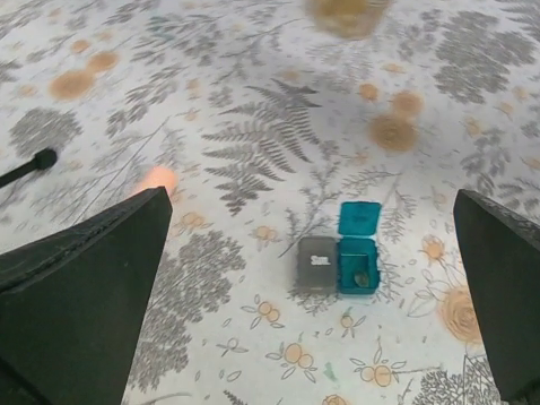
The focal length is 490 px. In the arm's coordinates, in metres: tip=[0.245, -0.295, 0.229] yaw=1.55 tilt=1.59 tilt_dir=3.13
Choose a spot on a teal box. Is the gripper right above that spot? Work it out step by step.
Teal box: pixel (358, 275)
Going straight down, the gripper lands at: (300, 388)
Error right in the image: about 0.039 m
Error up in the image: about 0.068 m
Image right, in the arm's axes = (cos(yaw), sin(yaw)) = (cos(1.55), sin(1.55)) = (0.021, 1.000)
Image up, in the arm's axes = (-sin(yaw), cos(yaw)) = (-1.000, 0.021)
Move = error right * image right + error up * image up = 0.039 * (0.021, 1.000) + 0.068 * (-1.000, 0.021) = (-0.067, 0.040) m
New position = tip + move = (0.245, -0.295) + (-0.067, 0.040) = (0.178, -0.255) m
Length of the move = sqrt((-0.067)^2 + 0.040^2) = 0.078 m
Lined up (within 0.02 m)? 0.078 >= 0.02, so no
